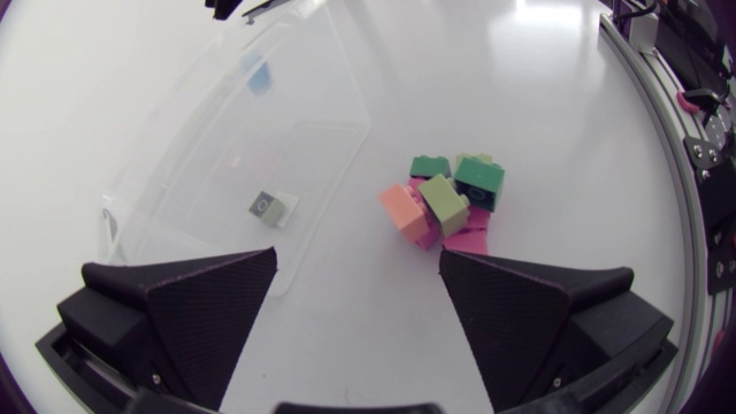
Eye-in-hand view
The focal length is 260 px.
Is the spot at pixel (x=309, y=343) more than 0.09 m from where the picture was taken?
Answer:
yep
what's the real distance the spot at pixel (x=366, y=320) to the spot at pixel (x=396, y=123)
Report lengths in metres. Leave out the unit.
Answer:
0.214
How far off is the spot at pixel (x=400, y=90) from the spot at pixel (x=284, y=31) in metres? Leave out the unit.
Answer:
0.207
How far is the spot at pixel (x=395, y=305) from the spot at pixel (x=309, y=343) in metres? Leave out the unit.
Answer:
0.087
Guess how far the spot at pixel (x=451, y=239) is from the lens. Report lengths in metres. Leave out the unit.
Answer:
0.176
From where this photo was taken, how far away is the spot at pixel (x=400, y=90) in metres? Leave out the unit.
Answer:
0.327
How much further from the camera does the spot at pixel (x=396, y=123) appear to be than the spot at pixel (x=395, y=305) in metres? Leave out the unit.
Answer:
0.101
